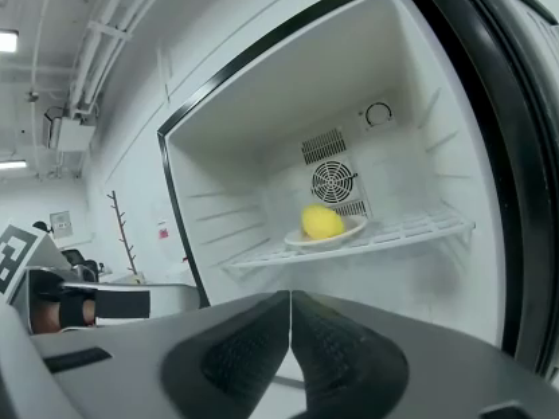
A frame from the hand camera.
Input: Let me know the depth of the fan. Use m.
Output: 0.385 m
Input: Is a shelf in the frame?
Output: yep
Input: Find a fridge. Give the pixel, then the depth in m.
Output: (258,113), 0.317 m
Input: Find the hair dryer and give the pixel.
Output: not in the image
